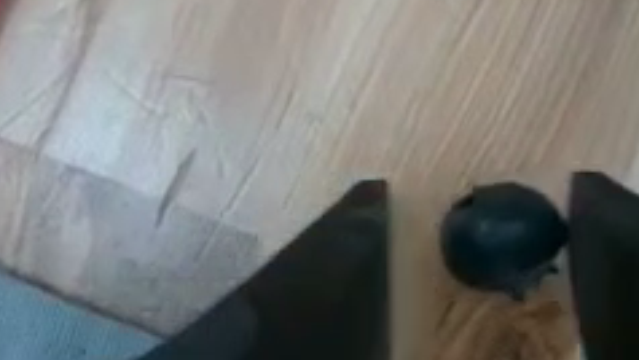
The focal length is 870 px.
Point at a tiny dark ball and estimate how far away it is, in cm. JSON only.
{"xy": [503, 227], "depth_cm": 11.1}
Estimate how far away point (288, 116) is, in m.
0.122
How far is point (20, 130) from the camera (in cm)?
11.9
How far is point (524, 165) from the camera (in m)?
0.123
